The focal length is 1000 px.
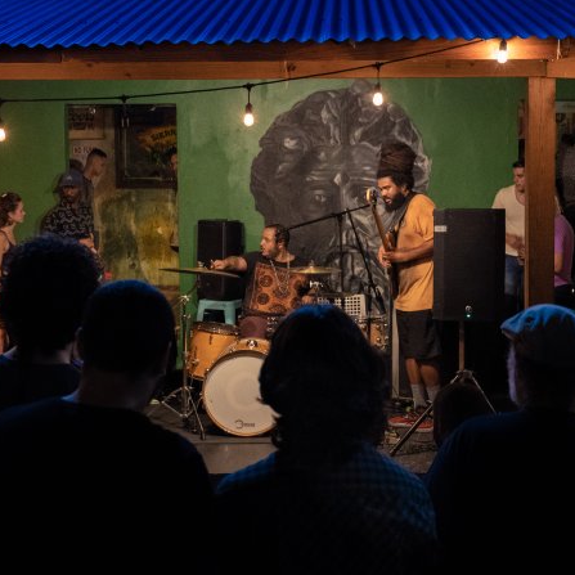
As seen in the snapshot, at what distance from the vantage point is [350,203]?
10.3 meters

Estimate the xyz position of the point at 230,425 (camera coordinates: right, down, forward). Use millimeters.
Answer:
(-484, 1178, 8593)

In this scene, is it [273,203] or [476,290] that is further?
[273,203]

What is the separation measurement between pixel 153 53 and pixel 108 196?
5.44 metres

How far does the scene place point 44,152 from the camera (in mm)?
10630

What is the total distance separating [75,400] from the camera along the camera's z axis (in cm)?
218

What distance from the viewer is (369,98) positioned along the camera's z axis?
10177 millimetres

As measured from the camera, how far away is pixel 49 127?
1066cm

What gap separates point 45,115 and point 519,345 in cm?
882

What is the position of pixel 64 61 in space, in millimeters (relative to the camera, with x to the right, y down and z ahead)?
(-1464, -1489, 6677)

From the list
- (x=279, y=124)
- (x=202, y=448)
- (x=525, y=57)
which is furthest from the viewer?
(x=279, y=124)

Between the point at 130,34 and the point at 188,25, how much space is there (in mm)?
419

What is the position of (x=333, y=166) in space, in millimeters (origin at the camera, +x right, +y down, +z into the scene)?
(473, -1234, 10262)

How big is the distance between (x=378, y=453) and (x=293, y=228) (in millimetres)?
7773

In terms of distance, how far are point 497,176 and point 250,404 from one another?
3.63m

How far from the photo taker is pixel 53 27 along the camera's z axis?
6552mm

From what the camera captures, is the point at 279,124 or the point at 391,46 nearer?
the point at 391,46

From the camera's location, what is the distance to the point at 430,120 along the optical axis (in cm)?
1014

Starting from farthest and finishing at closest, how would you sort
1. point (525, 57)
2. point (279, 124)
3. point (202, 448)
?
point (279, 124)
point (202, 448)
point (525, 57)

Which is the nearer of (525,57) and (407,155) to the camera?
(525,57)

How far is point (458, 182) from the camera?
10.2m

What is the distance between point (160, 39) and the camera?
6150 millimetres

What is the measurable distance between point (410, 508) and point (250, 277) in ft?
24.1
